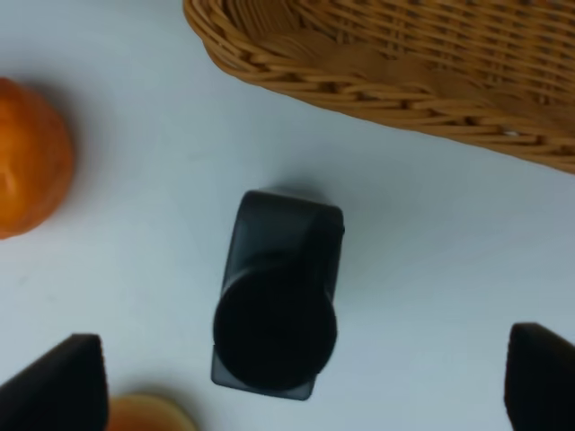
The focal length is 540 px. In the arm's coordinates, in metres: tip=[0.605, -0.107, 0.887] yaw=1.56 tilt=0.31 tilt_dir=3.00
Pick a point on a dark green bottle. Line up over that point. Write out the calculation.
Dark green bottle: at (277, 297)
Where the gripper would land: (301, 330)
Offset right in the picture ≈ -0.006 m
Offset up in the picture ≈ 0.008 m
Picture right, in the arm's axes = (cos(yaw), sin(yaw)) = (cos(1.56), sin(1.56)) = (0.011, 1.000)
Picture up, in the arm's axes = (-sin(yaw), cos(yaw)) = (-1.000, 0.011)
Move = offset right × picture right + offset up × picture up = -0.006 × (0.011, 1.000) + 0.008 × (-1.000, 0.011) = (-0.008, -0.006) m
Goal = tip + move = (0.605, -0.107) + (-0.008, -0.006) = (0.597, -0.113) m
Length of the move = √((-0.008)² + (-0.006)²) = 0.010 m
Lined up to begin with (within 0.02 m)? 0.010 < 0.02, so yes
